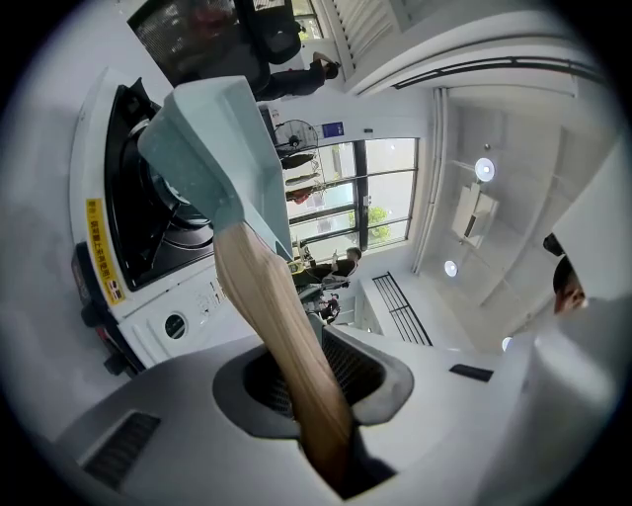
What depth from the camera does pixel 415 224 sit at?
166.53 inches

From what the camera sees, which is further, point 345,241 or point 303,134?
point 345,241

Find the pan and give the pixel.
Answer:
(213, 148)

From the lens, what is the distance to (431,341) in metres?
3.233

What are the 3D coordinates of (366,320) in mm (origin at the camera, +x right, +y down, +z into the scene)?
(1993, 2569, 5243)

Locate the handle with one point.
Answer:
(280, 325)

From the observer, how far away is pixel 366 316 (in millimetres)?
5205

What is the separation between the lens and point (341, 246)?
4.592 meters

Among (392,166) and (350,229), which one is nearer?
(392,166)

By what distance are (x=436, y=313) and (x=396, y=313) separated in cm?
135.0

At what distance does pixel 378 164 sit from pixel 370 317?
4703 millimetres

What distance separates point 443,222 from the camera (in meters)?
3.751

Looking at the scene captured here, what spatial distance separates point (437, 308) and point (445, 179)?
12.724ft

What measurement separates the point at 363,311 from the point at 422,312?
2192 mm

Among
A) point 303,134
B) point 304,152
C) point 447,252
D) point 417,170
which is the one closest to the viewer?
point 303,134

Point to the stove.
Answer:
[148, 232]

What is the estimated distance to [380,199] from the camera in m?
3.817

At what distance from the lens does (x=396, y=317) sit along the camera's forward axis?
410.4 cm

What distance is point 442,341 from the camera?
3.105 m

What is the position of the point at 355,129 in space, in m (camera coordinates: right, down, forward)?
(0.858, -2.566, 2.515)
